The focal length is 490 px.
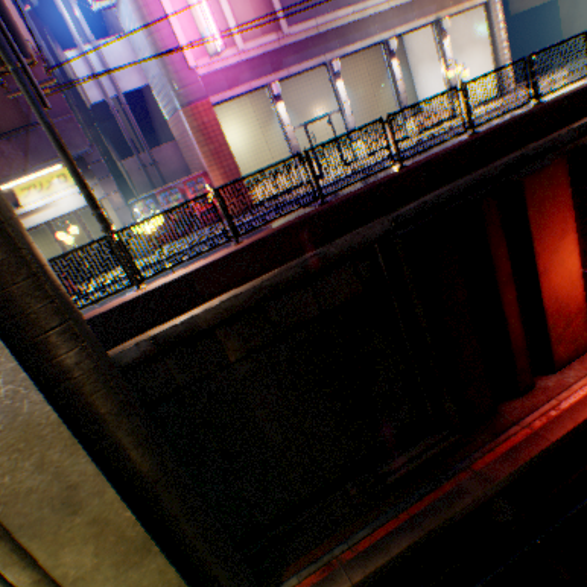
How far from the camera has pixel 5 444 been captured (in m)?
7.41

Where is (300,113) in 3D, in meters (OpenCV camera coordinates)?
(0.61, -10.11, 28.92)

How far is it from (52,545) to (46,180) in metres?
14.5

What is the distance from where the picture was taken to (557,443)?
11.5 metres

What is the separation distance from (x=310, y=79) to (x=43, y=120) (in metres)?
21.6

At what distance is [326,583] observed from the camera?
10.5 meters

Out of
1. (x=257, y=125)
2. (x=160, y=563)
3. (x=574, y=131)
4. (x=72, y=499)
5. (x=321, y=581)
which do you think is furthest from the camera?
(x=257, y=125)

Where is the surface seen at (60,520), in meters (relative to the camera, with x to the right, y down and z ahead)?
(-3.65, 3.65, 7.89)

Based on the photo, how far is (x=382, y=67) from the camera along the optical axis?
29916 millimetres

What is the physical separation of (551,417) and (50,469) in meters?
11.5

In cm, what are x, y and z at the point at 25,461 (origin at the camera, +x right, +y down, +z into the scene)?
(-395, 255, 755)

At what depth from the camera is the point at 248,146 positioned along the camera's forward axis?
2838cm

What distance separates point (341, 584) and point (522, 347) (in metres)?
7.79

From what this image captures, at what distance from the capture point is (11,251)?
7.38 meters

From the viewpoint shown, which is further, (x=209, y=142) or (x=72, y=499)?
(x=209, y=142)

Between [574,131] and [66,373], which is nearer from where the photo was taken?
[66,373]

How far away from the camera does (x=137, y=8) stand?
1916 cm

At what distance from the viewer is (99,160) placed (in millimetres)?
19400

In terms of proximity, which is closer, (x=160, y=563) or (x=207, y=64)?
(x=160, y=563)

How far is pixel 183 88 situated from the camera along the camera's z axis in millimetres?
19876

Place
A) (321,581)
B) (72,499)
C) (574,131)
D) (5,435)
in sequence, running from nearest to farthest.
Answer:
1. (5,435)
2. (72,499)
3. (321,581)
4. (574,131)

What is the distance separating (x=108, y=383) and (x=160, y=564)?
11.3 ft

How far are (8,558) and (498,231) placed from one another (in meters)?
12.0
